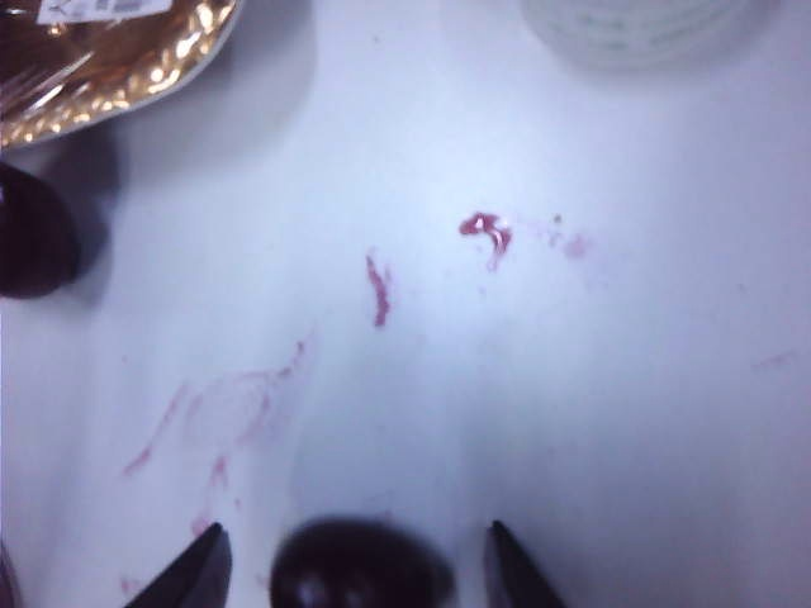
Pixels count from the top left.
Operator: Work out how the tool tip must move in its own frame to touch the cherry near (361, 568).
Robot: 0.0 inches right / 0.2 inches down / 0.2 inches back
